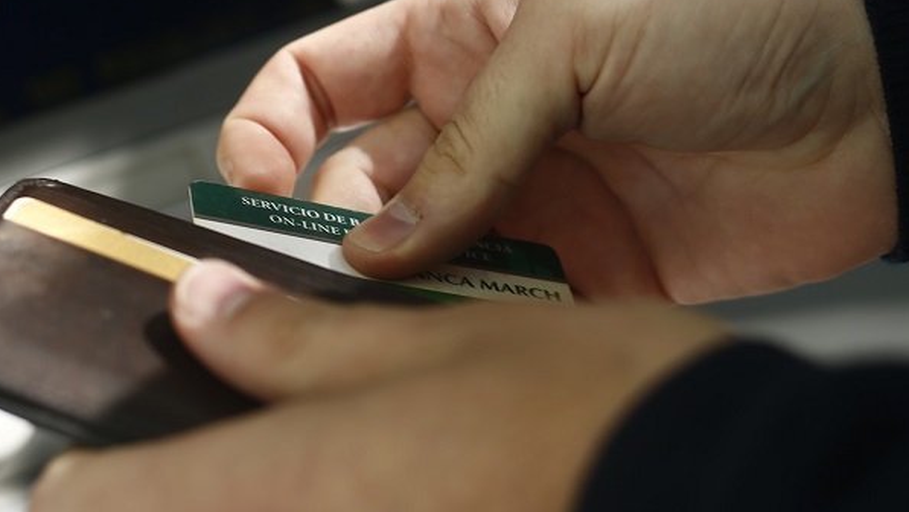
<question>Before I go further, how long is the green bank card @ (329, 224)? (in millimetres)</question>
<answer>82 millimetres</answer>
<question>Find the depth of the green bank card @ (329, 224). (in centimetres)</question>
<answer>51.0 centimetres</answer>
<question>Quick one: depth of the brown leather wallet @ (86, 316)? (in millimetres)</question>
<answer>440 millimetres</answer>
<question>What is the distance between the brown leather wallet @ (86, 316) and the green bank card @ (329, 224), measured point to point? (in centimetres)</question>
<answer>8.3 centimetres</answer>
